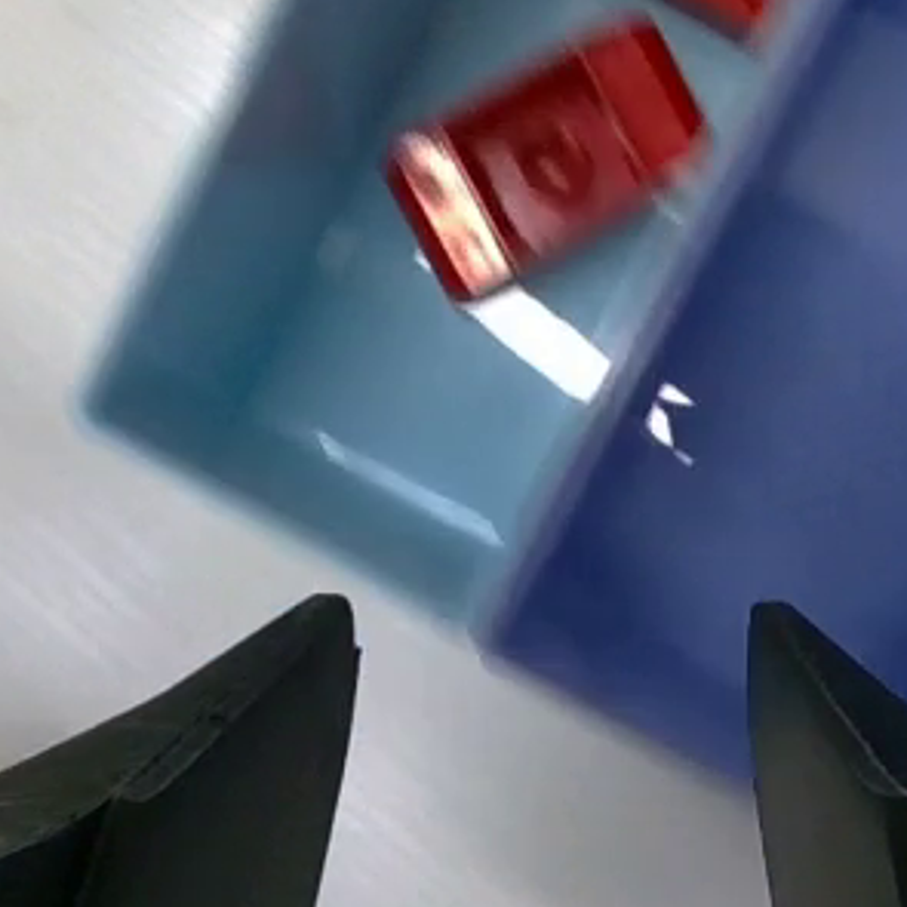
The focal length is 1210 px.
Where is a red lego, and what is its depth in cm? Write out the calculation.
Position in the image: (508, 182)
Edges: (415, 229), (688, 88)
Apparent span = sqrt((688 - 415)^2 + (229 - 88)^2) = 307 px
Actual span ≈ 5.9 cm
Depth = focal length * actual span / apparent span = 1210 * 5.9 / 307 = 23.3 cm
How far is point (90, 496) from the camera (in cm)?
26.7
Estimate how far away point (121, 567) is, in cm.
26.7
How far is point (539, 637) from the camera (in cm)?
20.7
